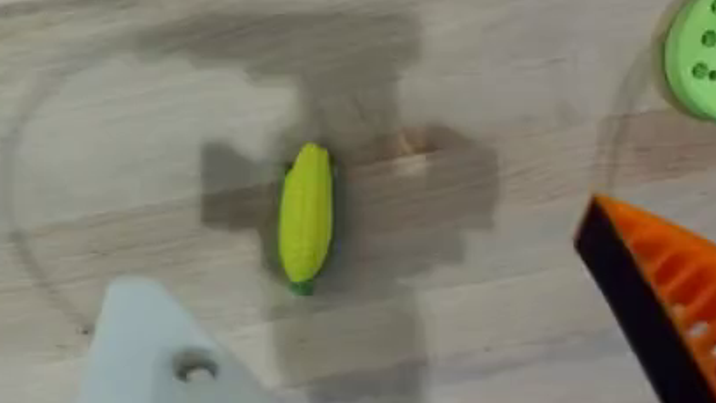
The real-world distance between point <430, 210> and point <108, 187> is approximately 21.1 centimetres.
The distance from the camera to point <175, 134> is 40.5 centimetres.
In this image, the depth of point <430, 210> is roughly 42.9 centimetres.
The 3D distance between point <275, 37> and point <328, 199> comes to 11.2 centimetres.
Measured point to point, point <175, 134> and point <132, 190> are 4.6 centimetres apart.
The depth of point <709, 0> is 42.9 centimetres.
